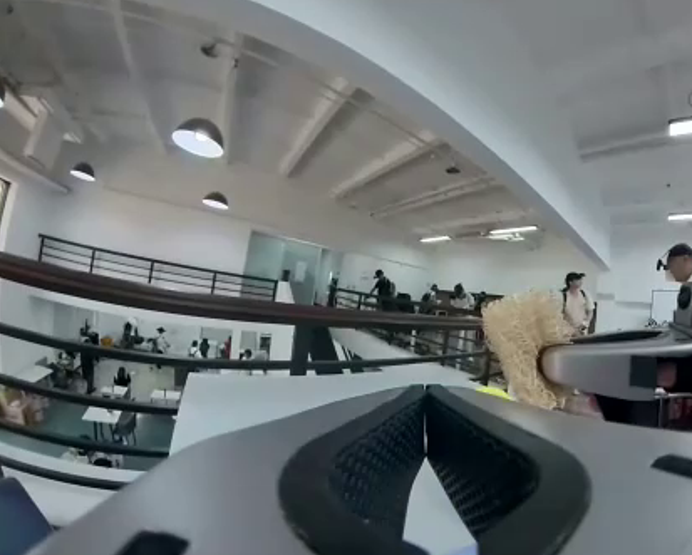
### how far is it pixel column 614, row 123 to pixel column 339, row 324
(in m)
3.95m

### Tell me how far it is between pixel column 232, row 403 and pixel column 369, row 116. (in m)
4.11m

### Which one is more distant from the lens: pixel column 232, row 403 or pixel column 339, row 324?
Pixel column 339, row 324

### Which sits further from the lens, pixel column 206, row 128 or pixel column 352, row 143?
Pixel column 352, row 143

### How far is pixel column 614, row 123 from me, looking through this camera? (in m)
1.68m

### Estimate the true distance between pixel column 352, row 143 and pixel column 555, row 133. (in m)
3.45m

### What depth does the camera see pixel column 369, row 116 at? (in m)
3.57m

### In this image, is pixel column 555, row 133 over 1.5m away from the camera?
Yes

